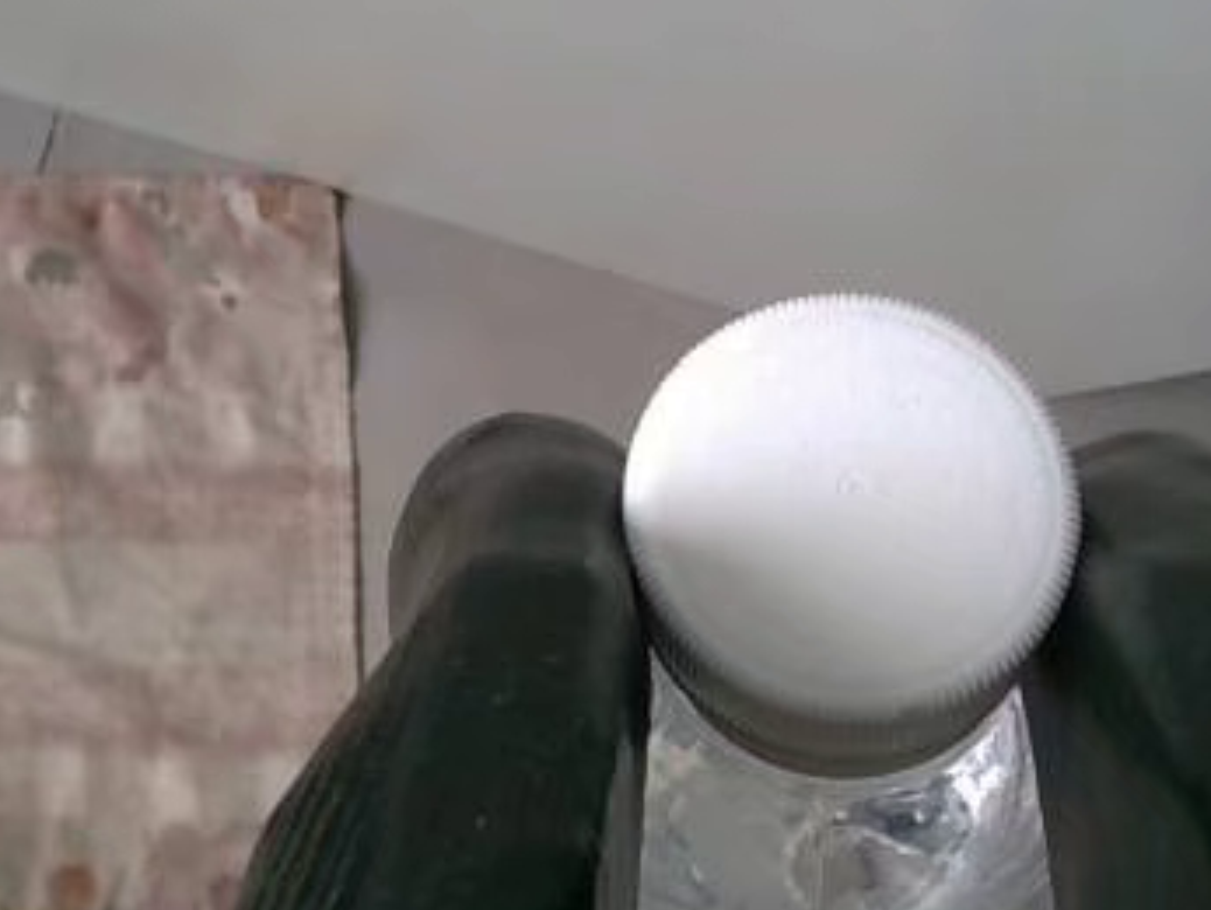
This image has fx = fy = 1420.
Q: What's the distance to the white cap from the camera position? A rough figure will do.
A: The depth is 8 cm.
